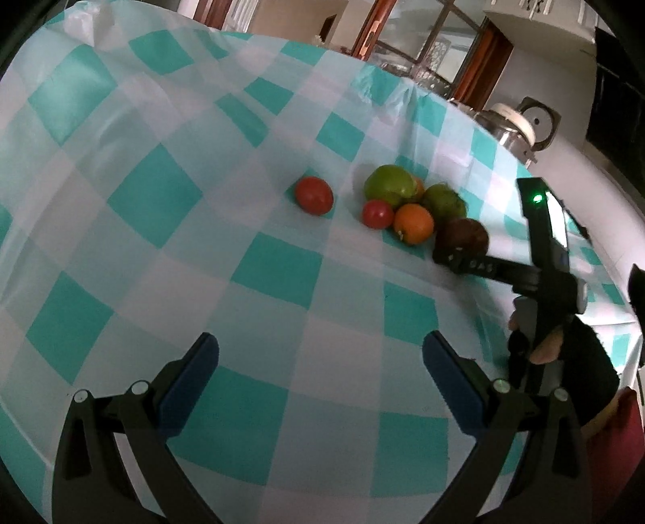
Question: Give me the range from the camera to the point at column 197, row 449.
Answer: 82mm

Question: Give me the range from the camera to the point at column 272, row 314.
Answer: 151mm

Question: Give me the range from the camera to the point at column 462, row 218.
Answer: 253mm

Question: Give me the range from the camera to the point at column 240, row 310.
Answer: 144mm

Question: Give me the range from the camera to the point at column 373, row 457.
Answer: 106mm

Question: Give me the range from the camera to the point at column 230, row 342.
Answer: 129mm

